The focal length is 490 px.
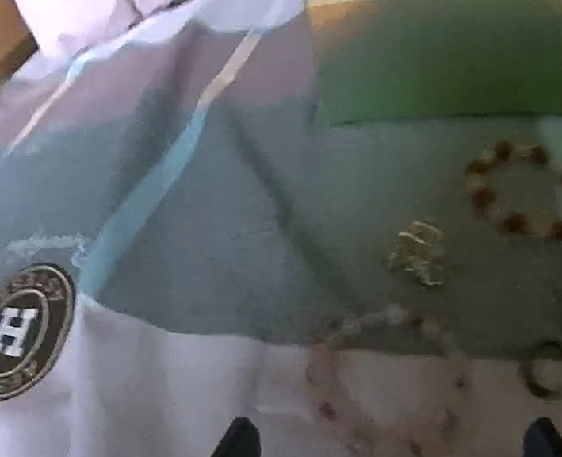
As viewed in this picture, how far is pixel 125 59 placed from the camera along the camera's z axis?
1.321 feet

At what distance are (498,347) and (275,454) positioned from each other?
0.083 metres

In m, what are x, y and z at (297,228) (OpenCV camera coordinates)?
(0.007, 0.000, 0.207)

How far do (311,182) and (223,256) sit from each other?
0.054m

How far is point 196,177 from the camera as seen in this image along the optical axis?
24.9 centimetres

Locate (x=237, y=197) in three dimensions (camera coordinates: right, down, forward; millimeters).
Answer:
(-21, -15, 230)

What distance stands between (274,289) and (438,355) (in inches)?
2.67

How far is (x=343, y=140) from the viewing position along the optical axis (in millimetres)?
243

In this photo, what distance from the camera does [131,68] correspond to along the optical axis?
0.383 metres

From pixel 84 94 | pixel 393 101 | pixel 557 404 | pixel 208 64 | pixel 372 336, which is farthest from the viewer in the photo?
pixel 84 94

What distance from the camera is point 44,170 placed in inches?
12.19

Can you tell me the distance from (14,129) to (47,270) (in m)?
0.218

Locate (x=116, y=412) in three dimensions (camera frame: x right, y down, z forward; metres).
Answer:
(-0.063, 0.063, 0.162)

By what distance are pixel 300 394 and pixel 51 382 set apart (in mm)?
111

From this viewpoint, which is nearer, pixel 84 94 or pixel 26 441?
pixel 26 441

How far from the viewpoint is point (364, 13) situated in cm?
20.4

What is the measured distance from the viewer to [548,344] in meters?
0.143

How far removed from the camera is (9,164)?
1.104ft

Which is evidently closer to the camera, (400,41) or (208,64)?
(400,41)

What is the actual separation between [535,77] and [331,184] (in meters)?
0.115

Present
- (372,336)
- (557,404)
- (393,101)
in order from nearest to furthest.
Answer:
1. (557,404)
2. (372,336)
3. (393,101)

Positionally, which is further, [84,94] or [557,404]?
[84,94]

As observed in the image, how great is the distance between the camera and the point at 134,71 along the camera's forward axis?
0.375 metres
